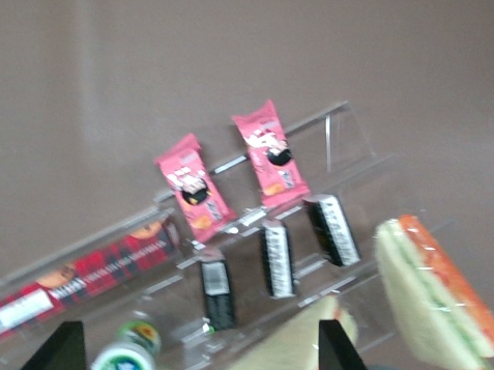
[request] To tap the sandwich on the edge farthest from the gripper, which edge should the gripper aim for, left or right as seen by the camera?
[reply] right
[request] If the gripper moved a little to the right in this view, would it get closer to the sandwich?
[reply] yes
